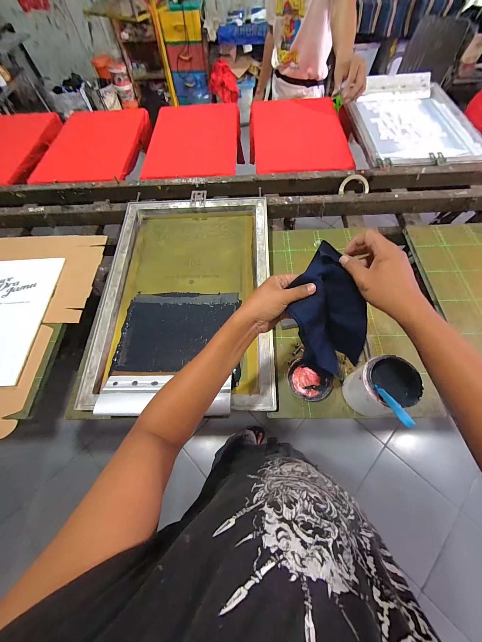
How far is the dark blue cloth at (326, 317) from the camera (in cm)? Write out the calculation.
Edges: (315, 252), (356, 365)
Real size ≈ 21.0 cm
Size in the image = sqrt((356 - 315)^2 + (365 - 252)^2) = 120 px
Focal length ≈ 240 px
Distance from the camera = focal length * real size / size in the image = 240 * 21.0 / 120 = 42.0 cm
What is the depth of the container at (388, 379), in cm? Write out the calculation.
Edges: (342, 386), (423, 386)
Real size ≈ 17.2 cm
Size in the image = 423 - 342 = 81 px
Distance from the camera = focal length * real size / size in the image = 240 * 17.2 / 81 = 51.0 cm
